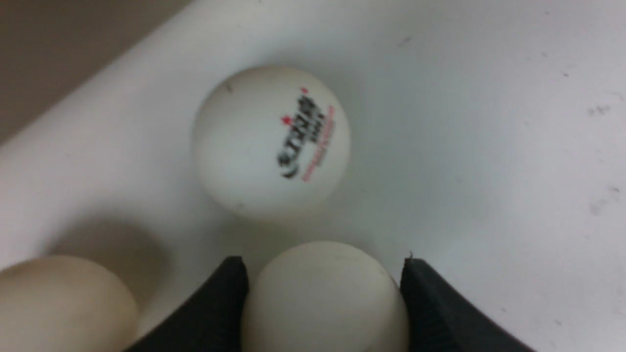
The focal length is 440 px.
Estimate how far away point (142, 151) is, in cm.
13.4
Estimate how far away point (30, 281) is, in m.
0.09
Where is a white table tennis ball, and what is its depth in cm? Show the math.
Pixel: (272, 131)
Opposite edges: (194, 156), (348, 130)
Size in pixels = sqrt((348 - 194)^2 + (156 - 130)^2) = 156 px
Physical size: about 3.7 cm
Distance from the camera = focal length * physical size / size in pixels = 440 * 3.7 / 156 = 10.4 cm
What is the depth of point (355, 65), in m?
0.14
